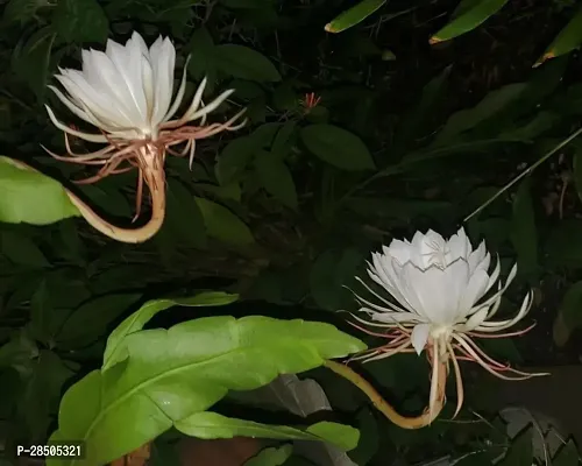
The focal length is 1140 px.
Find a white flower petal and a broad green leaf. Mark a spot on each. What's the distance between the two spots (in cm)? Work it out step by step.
White flower petal: pixel (162, 77), depth ≈ 102.3 cm
Broad green leaf: pixel (263, 430), depth ≈ 96.0 cm
Gap across the image ≈ 32.1 cm
Depth gap = 102.3 - 96.0 = 6.3 cm
Total distance = √(gap across the image² + depth gap²) = √(32.1² + 6.3²) = 32.7 cm
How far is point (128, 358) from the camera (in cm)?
94.9
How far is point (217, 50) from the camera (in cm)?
135.0
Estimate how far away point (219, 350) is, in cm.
94.9
